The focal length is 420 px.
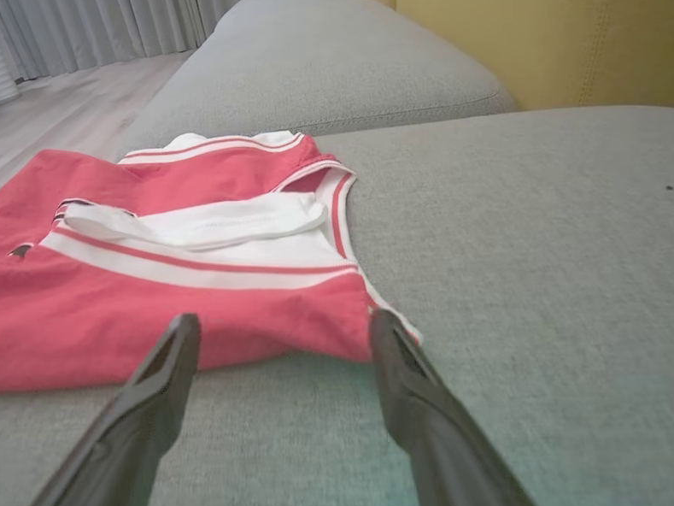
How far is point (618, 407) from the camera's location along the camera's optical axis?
5.74 inches

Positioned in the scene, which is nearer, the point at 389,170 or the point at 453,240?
the point at 453,240

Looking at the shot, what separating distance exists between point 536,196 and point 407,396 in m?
0.204

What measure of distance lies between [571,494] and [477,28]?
0.777m

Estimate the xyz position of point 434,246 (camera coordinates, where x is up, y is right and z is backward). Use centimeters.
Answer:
(0.3, 4.7, -21.8)

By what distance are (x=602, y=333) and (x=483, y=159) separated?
0.527ft

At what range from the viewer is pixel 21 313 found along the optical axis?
0.163 metres

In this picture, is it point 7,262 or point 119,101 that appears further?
point 119,101

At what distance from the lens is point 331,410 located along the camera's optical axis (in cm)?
14.7

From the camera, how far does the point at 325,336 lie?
0.486ft

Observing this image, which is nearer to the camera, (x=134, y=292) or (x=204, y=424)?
(x=204, y=424)

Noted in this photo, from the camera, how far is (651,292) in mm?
187

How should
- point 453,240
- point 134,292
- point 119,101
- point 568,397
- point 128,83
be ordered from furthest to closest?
point 128,83
point 119,101
point 453,240
point 134,292
point 568,397

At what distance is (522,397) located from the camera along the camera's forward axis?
0.489 feet

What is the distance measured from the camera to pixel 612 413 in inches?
5.66

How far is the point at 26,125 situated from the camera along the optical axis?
2.098 metres

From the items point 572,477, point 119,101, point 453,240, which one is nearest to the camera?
point 572,477

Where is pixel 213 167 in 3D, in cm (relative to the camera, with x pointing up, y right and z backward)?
(6.0, -8.8, -29.7)

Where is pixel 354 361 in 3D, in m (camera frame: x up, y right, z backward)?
(-0.042, 0.007, -0.162)

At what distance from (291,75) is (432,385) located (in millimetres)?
611

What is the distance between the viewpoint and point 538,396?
0.491ft

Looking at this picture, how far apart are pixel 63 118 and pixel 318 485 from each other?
8.346ft

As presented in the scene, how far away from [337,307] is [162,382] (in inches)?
3.24
